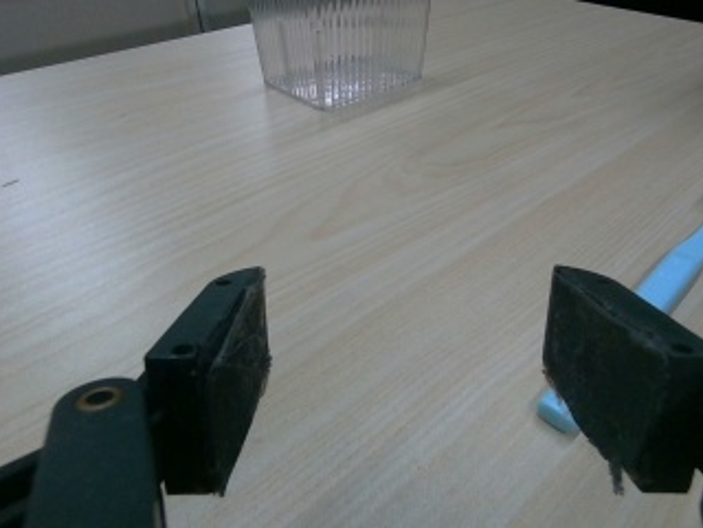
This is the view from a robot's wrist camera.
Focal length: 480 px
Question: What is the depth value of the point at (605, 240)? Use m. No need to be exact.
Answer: Close to 0.21 m.

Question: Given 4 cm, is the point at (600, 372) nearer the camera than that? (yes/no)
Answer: no

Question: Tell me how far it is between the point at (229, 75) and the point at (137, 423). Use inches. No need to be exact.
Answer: Somewhere around 15 in.

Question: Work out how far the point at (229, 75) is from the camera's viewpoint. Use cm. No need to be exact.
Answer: Maybe 38 cm.

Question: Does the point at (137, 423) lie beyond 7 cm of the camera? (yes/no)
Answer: no

